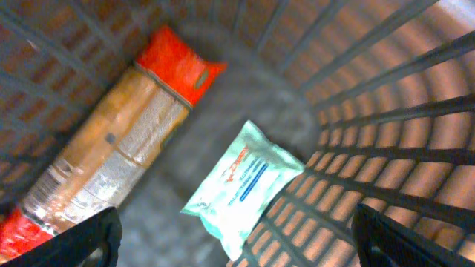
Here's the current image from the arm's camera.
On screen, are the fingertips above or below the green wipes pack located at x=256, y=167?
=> below
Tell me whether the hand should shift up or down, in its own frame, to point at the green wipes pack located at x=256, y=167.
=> down
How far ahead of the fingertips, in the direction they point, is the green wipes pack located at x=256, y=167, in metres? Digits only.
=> 0.156
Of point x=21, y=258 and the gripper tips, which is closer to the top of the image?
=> the gripper tips
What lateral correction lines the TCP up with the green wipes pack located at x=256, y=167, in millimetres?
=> right by 21
